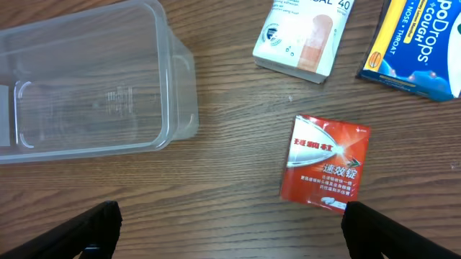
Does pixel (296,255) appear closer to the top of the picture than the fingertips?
no
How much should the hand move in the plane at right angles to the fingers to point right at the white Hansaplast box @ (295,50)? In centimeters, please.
right 6.5 centimetres; up 4.6 centimetres
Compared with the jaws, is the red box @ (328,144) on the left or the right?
right
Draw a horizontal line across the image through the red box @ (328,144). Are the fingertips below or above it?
below
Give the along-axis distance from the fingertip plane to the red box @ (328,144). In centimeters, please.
~12.8 centimetres
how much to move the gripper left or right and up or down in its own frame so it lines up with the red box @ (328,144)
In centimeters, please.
right 9.6 centimetres; down 3.6 centimetres
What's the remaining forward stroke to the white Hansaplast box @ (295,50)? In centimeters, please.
~16.9 centimetres
